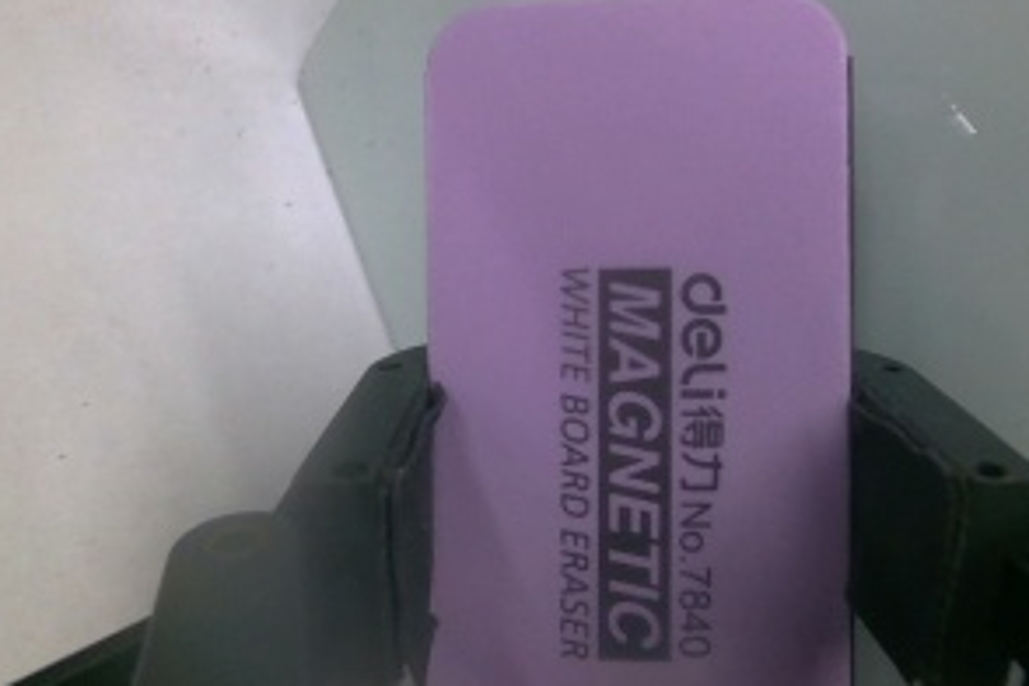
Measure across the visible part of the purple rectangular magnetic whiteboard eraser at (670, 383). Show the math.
Actual span: about 4.3 cm
Endpoints: (439, 383), (848, 383)
Apparent span = 848 - 439 = 409 px
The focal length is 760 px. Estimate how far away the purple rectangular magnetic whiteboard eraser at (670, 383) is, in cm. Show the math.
Depth = focal length * actual span / apparent span = 760 * 4.3 / 409 = 8.0 cm
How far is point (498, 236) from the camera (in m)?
0.081
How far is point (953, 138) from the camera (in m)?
0.099
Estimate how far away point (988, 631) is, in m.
0.068
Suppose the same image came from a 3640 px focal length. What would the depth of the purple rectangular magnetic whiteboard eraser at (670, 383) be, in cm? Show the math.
Depth = focal length * actual span / apparent span = 3640 * 4.3 / 409 = 38.3 cm
